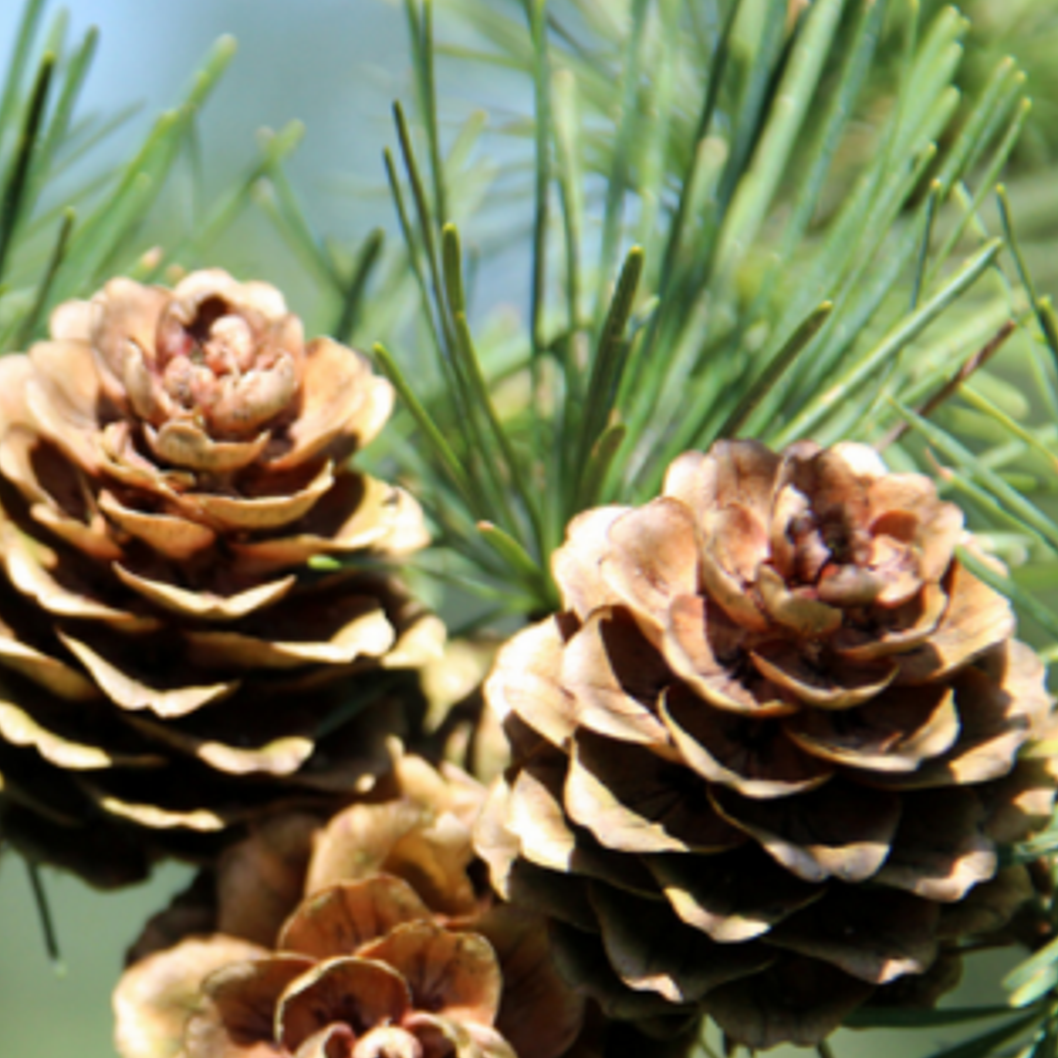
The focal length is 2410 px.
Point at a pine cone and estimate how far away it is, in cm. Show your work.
Location: (772, 748)
Endpoints: (711, 1012), (846, 444)
Size in pixels = √((846 - 711)² + (1012 - 444)²) = 584 px
Physical size ≈ 2.7 cm
Distance = focal length · physical size / size in pixels = 2410 · 2.7 / 584 = 11.1 cm
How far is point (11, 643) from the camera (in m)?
0.120
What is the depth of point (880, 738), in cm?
11.1
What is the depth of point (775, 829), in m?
0.110
